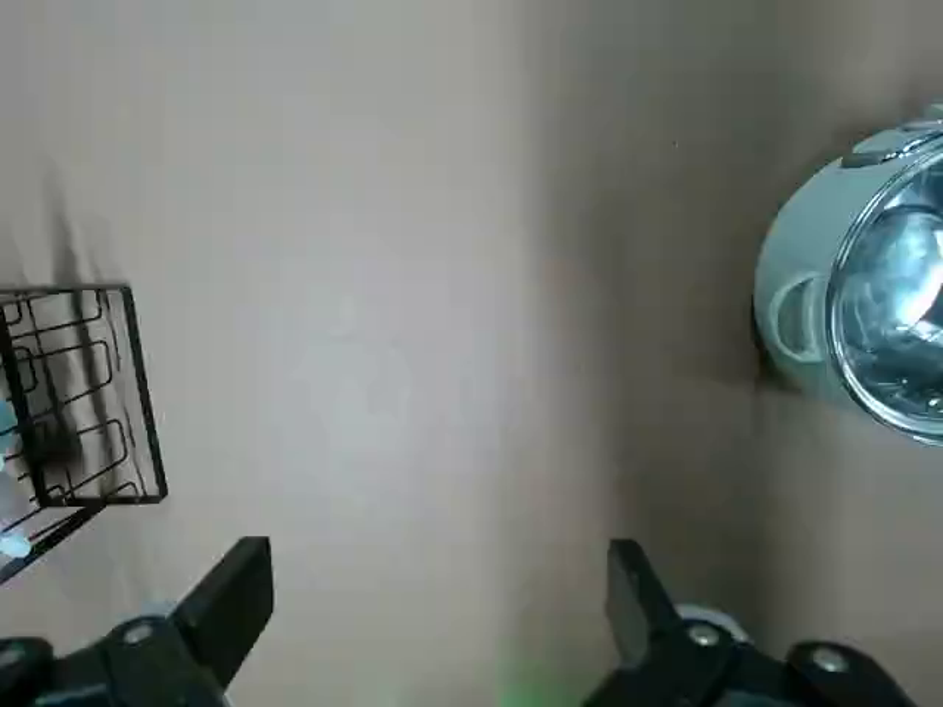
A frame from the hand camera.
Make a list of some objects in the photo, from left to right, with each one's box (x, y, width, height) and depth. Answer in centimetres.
- black wire rack: [0, 284, 168, 299], 57.9 cm
- light blue plastic object: [0, 401, 31, 157], 49.8 cm
- white pot with glass lid: [754, 106, 189, 337], 53.4 cm

